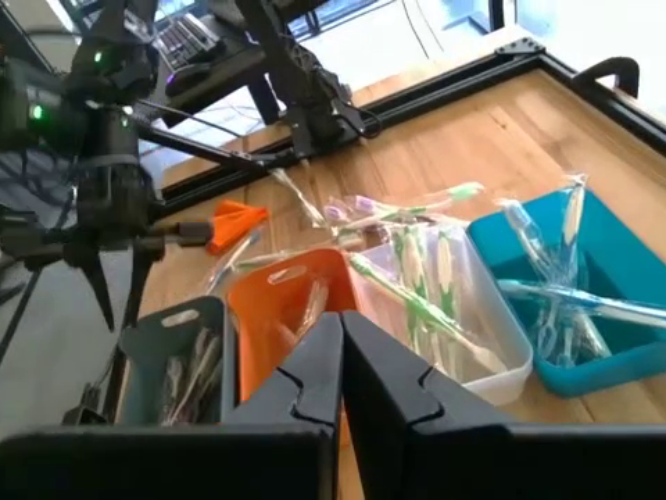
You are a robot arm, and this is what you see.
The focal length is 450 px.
How far is point x=21, y=381 from me, looking through this camera (inches)? Round it. Digits only.
Answer:
72
Find the distance between point x=240, y=325 and the camera. [inches] Round it. Digits only.
Answer:
20
Tell me the distance between the camera and point x=607, y=43. [inches] Round it. Digits only.
Answer:
88
Point x=353, y=190 is further than point x=61, y=147 by how much (inches)? Round it. Digits only.
Answer:
13
Check: point x=107, y=236 nearer than 10 in to camera? Reply YES or NO.
Answer:
NO
